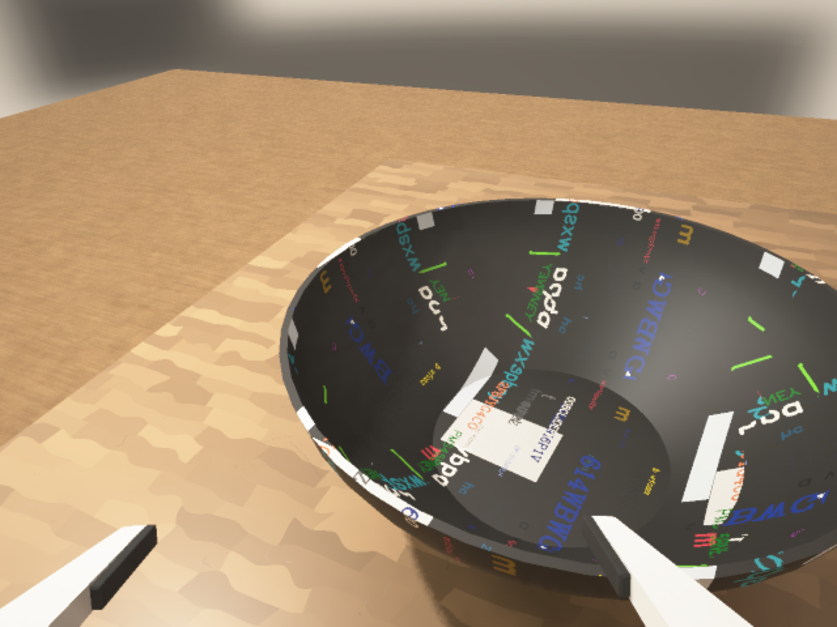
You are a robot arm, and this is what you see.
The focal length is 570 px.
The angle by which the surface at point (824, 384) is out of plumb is 32°.
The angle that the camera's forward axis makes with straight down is 56°.
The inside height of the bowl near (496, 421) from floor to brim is 8.7 centimeters.
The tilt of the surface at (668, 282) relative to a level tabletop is 58°.
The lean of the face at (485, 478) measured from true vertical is 90°.
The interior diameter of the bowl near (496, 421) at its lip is 25.2 centimeters.
